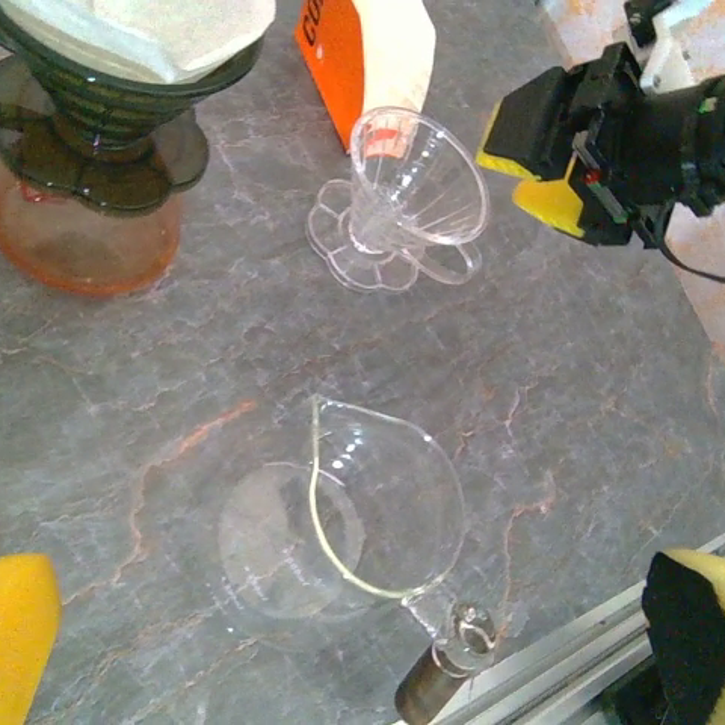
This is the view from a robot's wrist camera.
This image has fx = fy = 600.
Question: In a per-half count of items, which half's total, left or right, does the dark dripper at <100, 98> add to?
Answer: left

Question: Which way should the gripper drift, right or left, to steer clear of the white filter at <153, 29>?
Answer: right

